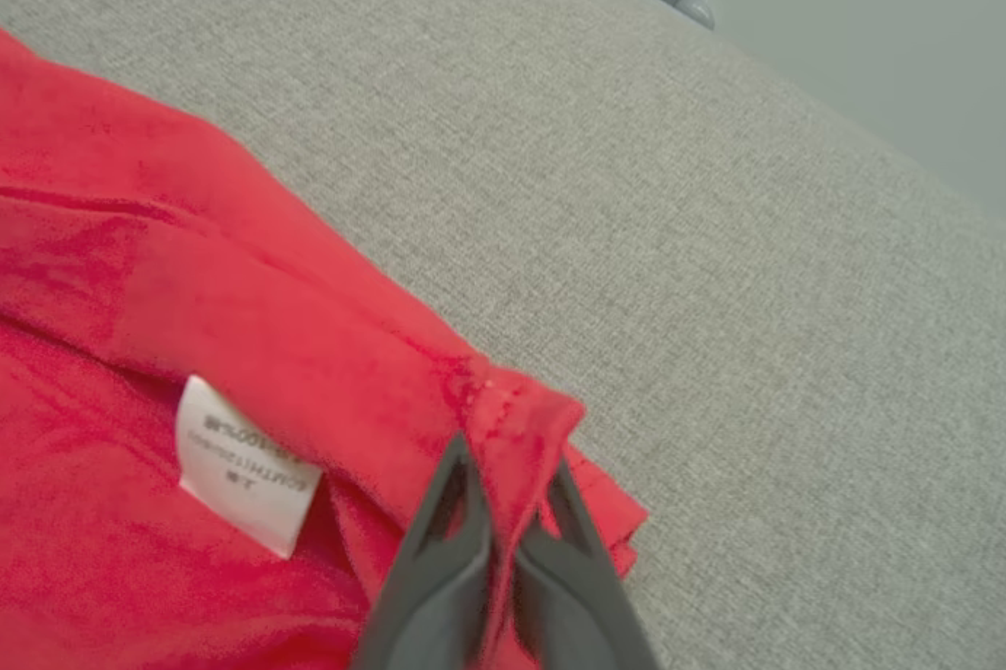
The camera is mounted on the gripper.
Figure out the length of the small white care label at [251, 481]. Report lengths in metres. about 0.029 m
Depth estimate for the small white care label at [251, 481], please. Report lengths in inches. about 5.2 in
